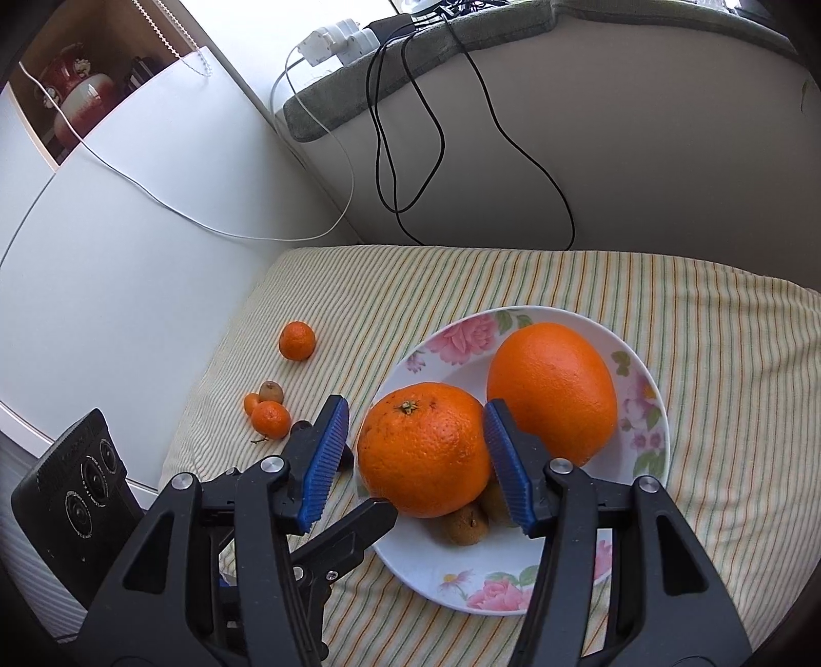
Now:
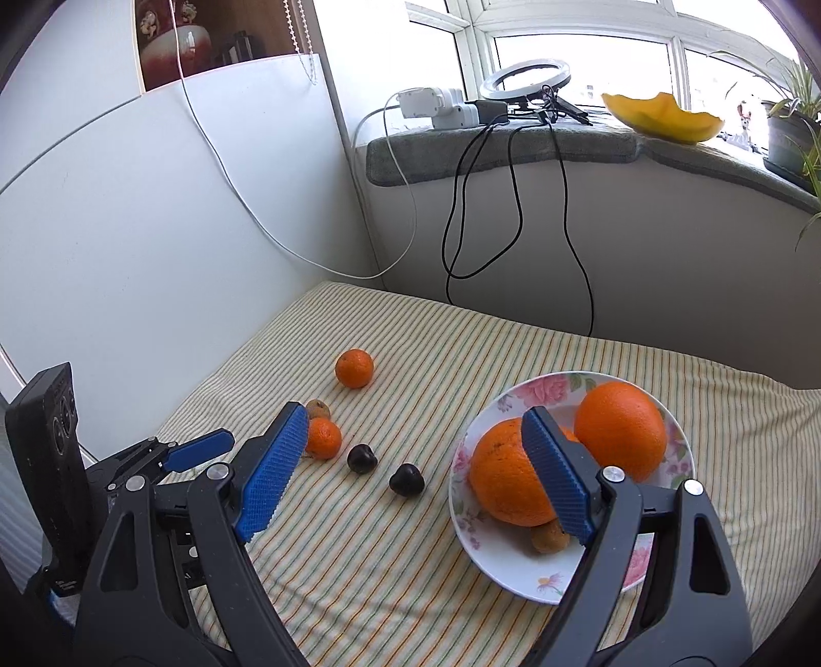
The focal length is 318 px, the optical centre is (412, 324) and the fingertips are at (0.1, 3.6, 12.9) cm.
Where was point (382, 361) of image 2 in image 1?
[324, 326]
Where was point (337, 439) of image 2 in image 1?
[284, 419]
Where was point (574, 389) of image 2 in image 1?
[503, 331]
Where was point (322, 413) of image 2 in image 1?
[271, 395]
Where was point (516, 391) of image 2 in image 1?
[430, 344]
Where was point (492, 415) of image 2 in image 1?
[397, 380]
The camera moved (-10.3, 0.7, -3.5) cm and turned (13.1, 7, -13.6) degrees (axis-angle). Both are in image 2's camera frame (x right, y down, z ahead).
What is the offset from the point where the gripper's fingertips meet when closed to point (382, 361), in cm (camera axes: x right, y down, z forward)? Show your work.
Same point in image 1: (324, 326)
Lens distortion: small
Corrected for the turn = (324, 326) rotated by (-13.1, -7, 13.6) degrees = (272, 374)
Disparity in x = 272 − 382 = -110 px
Pixels from centre = 272 − 412 = -140 px
Depth = (focal length × move right − pixels from centre × move ahead) / disparity = (318 × (-10.3) − (-140) × (-3.5)) / (-110) = (-3275.4 − 490) / (-110) = -3765.4 / (-110) = 34.2 cm
Right of the camera = (x − centre x) × depth / focal length = (382 − 412) × 34.2 / 318 = -3.2 cm
Down from the camera = (y − centre y) × depth / focal length = (361 − 324) × 34.2 / 318 = 4.0 cm
Offset = (right, down, depth) − fingertips = (-3.2, 4.0, 34.2) − (0.1, 3.6, 12.9) = (-3.3, 0.4, 21.3) cm
Between the fingers? no
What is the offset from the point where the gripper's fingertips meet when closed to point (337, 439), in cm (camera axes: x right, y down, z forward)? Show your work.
Same point in image 1: (284, 419)
Lens distortion: too large to triangulate
Depth ≈ 24.8 cm
Right of the camera ≈ -6.2 cm
Down from the camera ≈ 9.7 cm
Offset = (right, down, depth) − fingertips = (-6.2, 9.7, 24.8) − (0.1, 3.6, 12.9) = (-6.3, 6.1, 11.9) cm
Between the fingers? no
